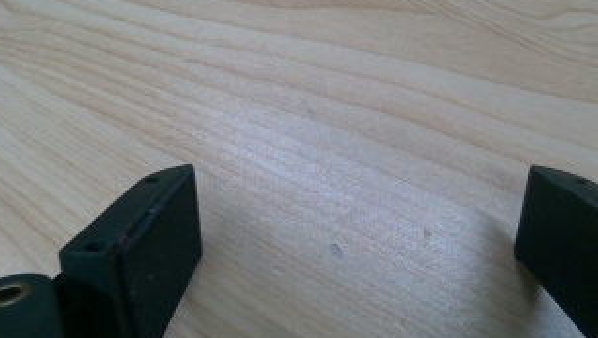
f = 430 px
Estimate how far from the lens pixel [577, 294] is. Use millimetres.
around 69mm
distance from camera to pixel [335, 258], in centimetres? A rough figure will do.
around 10cm
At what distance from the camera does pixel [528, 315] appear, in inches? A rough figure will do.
around 4in
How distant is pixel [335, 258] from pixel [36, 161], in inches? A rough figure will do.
around 3in
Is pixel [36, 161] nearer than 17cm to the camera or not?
yes
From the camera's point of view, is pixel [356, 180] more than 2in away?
yes
